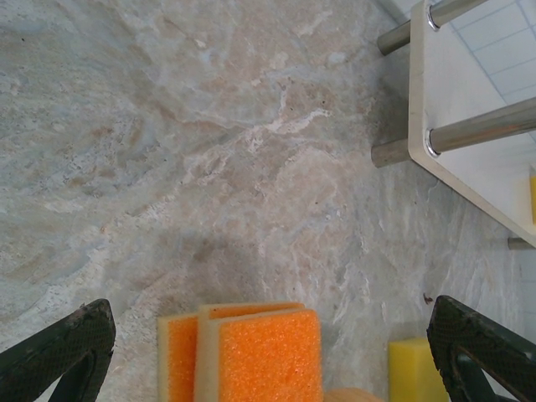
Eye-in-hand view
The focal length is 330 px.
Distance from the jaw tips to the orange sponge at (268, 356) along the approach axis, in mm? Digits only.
47
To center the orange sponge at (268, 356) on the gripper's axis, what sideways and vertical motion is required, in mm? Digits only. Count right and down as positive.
[-1, 80]
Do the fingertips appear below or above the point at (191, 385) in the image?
above
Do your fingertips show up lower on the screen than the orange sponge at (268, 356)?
no
